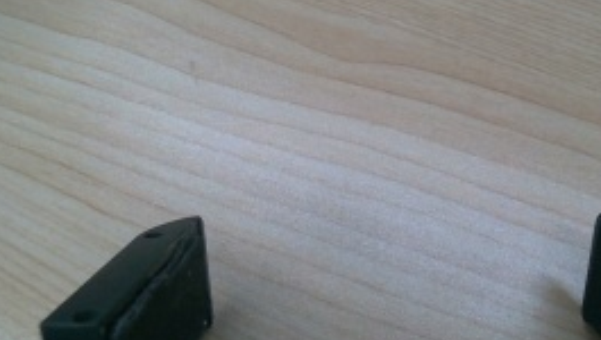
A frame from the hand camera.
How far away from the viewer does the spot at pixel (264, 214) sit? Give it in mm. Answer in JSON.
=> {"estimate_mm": 115}
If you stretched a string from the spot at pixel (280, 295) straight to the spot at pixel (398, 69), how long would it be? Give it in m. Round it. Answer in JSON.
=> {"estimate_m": 0.07}
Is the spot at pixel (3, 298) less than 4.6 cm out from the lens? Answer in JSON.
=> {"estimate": false}
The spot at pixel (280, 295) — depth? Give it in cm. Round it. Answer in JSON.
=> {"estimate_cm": 10}
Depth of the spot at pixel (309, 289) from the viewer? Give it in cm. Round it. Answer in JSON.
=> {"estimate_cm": 10}
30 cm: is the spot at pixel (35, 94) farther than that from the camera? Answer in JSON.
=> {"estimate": false}
